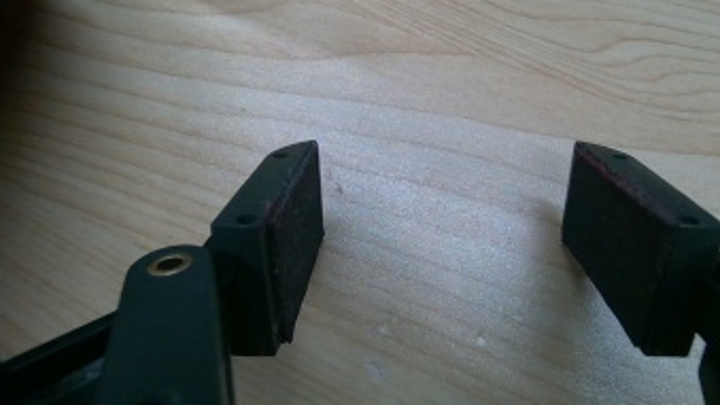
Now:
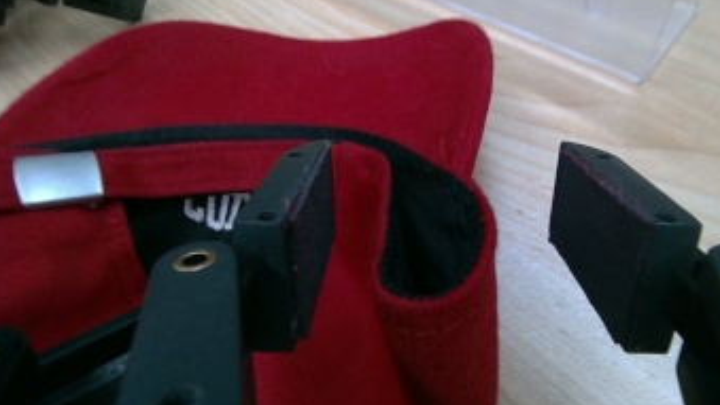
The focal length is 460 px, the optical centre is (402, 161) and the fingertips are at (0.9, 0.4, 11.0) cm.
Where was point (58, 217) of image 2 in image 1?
out of view
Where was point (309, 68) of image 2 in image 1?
out of view
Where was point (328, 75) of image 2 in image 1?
out of view
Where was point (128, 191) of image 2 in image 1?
out of view
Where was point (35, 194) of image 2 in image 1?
out of view
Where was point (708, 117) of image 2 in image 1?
[421, 4]
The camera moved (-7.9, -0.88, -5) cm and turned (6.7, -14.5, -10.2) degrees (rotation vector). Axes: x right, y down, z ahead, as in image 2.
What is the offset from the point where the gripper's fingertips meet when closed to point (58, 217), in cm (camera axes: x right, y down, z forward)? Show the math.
In image 1: out of view, so can't triangulate
Depth by eye ≈ 14.7 cm
Right of the camera = (x − centre x) × depth / focal length = (58 − 402) × 14.7 / 460 = -11.0 cm
Down from the camera = (y − centre y) × depth / focal length = (217 − 161) × 14.7 / 460 = 1.8 cm
From the fingertips = (right, down, depth) − fingertips = (-11.0, 1.8, 14.7) − (0.9, 0.4, 11.0) = (-11.9, 1.4, 3.7) cm
Between the fingers? no
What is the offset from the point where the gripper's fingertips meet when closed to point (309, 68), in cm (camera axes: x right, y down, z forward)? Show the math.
In image 1: out of view, so can't triangulate
Depth by eye ≈ 22.1 cm
Right of the camera = (x − centre x) × depth / focal length = (309 − 402) × 22.1 / 460 = -4.5 cm
Down from the camera = (y − centre y) × depth / focal length = (68 − 161) × 22.1 / 460 = -4.5 cm
From the fingertips = (right, down, depth) − fingertips = (-4.5, -4.5, 22.1) − (0.9, 0.4, 11.0) = (-5.4, -4.9, 11.1) cm
Between the fingers? no
